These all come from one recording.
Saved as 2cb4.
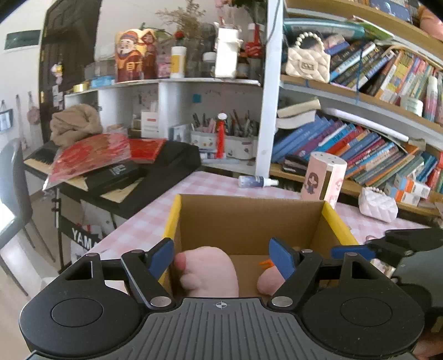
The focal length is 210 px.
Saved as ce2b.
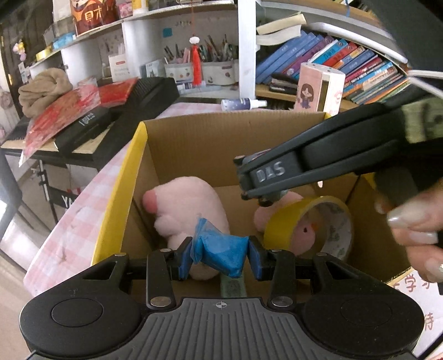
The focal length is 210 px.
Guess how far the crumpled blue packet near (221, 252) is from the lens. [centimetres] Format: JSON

{"answer_cm": 12.6}

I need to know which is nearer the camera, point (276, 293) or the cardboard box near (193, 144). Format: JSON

{"answer": "point (276, 293)"}

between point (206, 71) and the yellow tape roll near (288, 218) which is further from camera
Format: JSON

{"answer": "point (206, 71)"}

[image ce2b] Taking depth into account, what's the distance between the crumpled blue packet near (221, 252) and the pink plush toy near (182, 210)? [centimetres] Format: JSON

{"answer_cm": 7.1}

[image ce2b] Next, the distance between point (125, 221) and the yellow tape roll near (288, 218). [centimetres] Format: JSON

{"answer_cm": 13.1}

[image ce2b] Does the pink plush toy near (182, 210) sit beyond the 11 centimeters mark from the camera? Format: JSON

{"answer": true}

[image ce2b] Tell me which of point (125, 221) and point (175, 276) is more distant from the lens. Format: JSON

{"answer": "point (125, 221)"}

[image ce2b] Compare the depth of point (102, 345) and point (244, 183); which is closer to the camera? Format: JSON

{"answer": "point (102, 345)"}

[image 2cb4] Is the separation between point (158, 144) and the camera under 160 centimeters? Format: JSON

{"answer": true}

